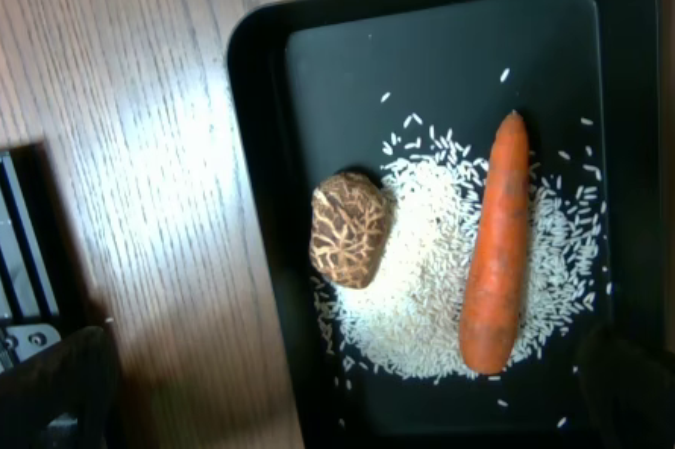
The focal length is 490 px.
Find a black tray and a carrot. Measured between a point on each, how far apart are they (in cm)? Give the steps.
Black tray: pixel (548, 17), depth ≈ 23.8 cm
Carrot: pixel (493, 288), depth ≈ 24.8 cm
Offset in the image plane ≈ 13.6 cm
Depth offset = 24.8 − 23.8 = 1.0 cm
Total distance = √(offset in the image plane² + depth offset²) = √(13.6² + 1.0²) = 13.6 cm
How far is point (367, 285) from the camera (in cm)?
28.0
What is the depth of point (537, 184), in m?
0.257
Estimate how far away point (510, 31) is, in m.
0.241
